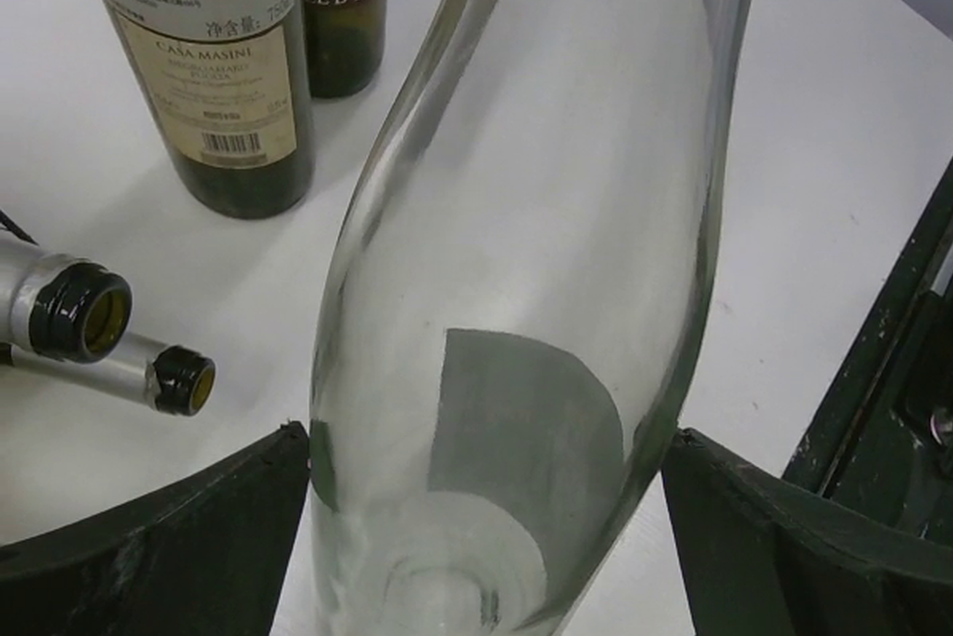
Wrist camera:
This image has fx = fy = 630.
For alignment with the wine bottle @ 66,310, what lateral step should the arm take?

Left by 11.1 centimeters.

With 5 centimeters more along my pointing direction, would I still be short of the wine bottle @ 66,310?

No.

